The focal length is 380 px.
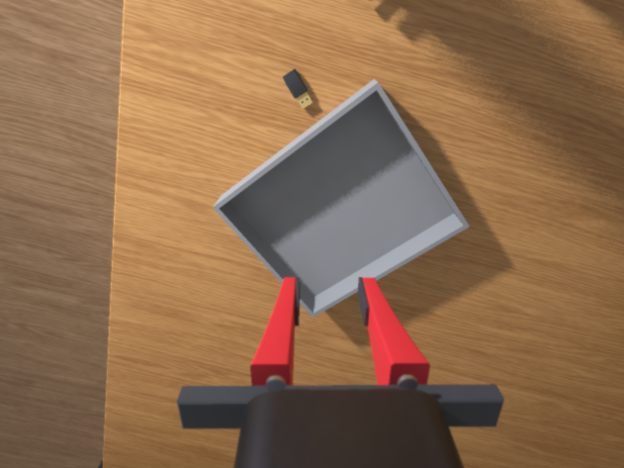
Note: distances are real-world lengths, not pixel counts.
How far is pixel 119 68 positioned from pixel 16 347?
1337 mm

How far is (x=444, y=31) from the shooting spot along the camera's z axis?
34.6 centimetres

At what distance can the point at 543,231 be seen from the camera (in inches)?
16.80

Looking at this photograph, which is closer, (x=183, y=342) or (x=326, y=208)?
(x=326, y=208)

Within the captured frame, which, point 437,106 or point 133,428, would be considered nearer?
point 437,106

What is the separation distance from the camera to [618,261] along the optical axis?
0.440 meters

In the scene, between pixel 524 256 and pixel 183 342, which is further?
pixel 183 342

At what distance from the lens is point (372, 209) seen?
420 millimetres

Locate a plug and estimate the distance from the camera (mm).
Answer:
[298,88], 364 mm

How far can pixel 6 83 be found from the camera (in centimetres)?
120.4

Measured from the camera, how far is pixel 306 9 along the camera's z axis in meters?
0.343

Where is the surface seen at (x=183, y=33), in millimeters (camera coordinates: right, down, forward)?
(-119, -186, 355)

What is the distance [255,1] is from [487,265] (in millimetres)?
368

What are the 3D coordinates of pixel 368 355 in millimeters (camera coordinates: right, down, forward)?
(76, 163, 515)

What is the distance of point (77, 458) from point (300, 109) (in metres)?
2.419

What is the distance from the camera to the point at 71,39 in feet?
3.743

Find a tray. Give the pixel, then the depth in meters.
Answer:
(342, 202), 0.418 meters

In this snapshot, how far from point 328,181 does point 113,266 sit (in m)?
0.284

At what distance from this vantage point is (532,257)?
442 mm
